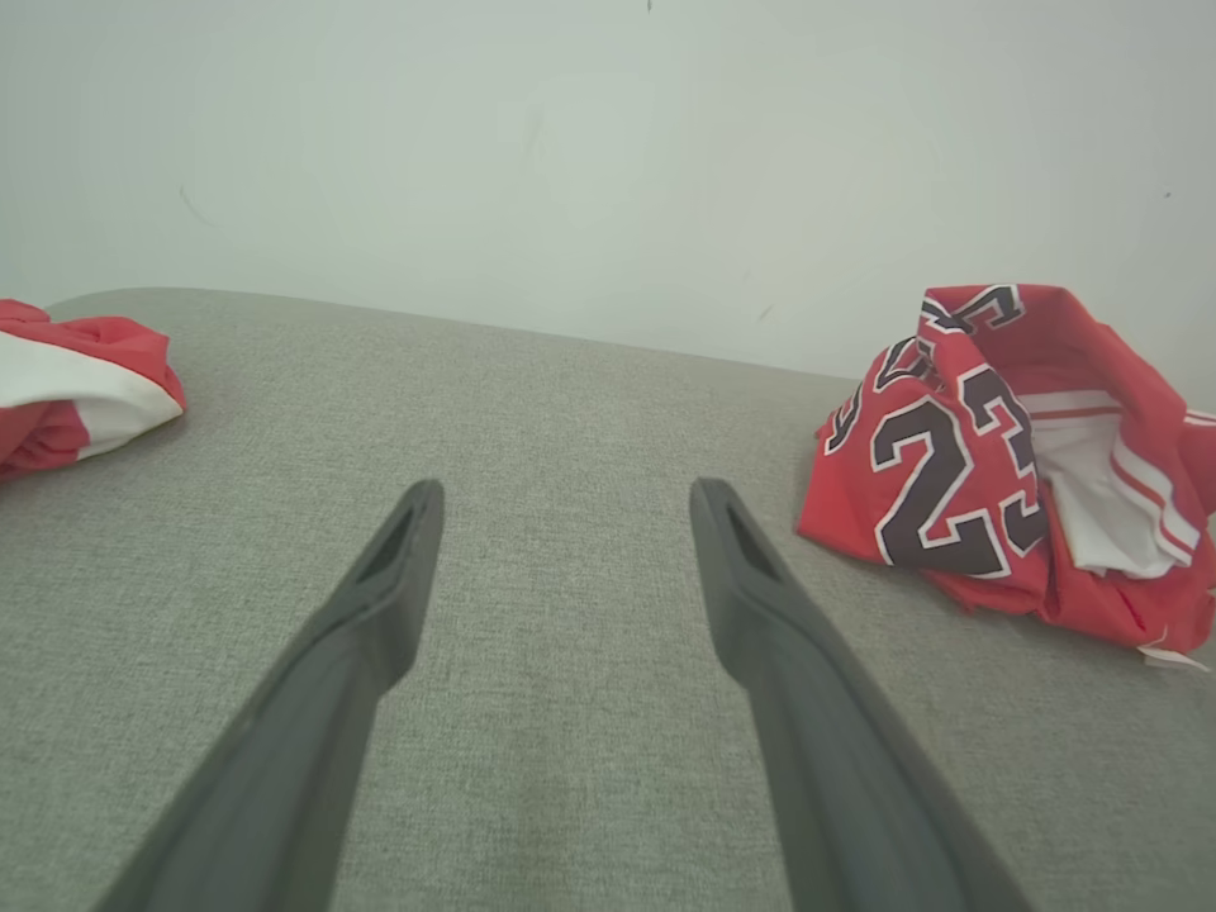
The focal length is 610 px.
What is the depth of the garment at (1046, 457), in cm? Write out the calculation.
True size ≈ 12.2 cm
Edge pixels: (982, 605), (1104, 325)
Size in the image = √((1104 - 982)² + (605 - 325)²) = 305 px
Distance = focal length · true size / size in the image = 610 · 12.2 / 305 = 24.4 cm
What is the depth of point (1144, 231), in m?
0.601
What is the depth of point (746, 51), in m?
0.521
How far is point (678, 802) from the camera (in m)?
0.182
